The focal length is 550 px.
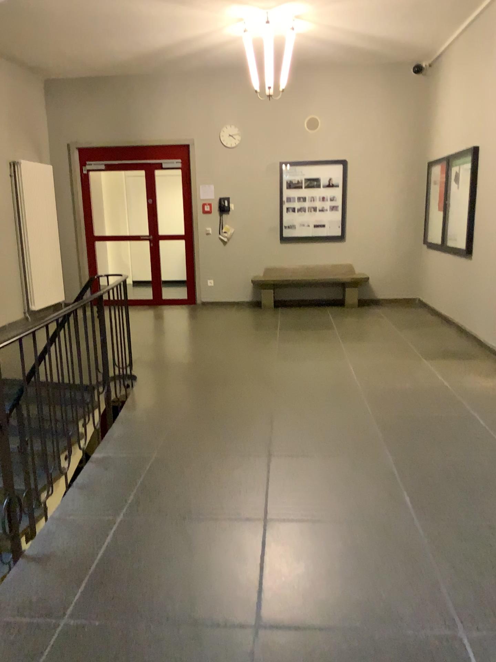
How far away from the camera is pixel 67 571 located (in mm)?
2215

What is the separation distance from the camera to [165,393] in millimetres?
4375

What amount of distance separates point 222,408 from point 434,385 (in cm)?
176

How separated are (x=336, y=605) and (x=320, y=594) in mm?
76

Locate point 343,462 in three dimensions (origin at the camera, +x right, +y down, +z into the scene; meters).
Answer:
(0.55, 0.79, 3.13)

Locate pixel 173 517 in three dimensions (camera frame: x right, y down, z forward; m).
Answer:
(-0.35, 0.92, 2.60)

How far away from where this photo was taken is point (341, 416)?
3.84 meters

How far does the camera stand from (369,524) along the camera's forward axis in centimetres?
251

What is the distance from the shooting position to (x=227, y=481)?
9.65 feet

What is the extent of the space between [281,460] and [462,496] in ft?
3.22

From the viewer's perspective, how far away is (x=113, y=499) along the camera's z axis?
2.79 metres

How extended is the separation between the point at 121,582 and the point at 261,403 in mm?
2097

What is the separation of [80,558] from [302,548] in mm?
939

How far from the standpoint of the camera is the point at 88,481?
2.99m

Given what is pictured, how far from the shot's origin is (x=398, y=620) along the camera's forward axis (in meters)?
1.91

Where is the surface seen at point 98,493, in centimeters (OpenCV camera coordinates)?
(-77, 88, 285)

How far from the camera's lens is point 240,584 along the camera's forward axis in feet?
6.96
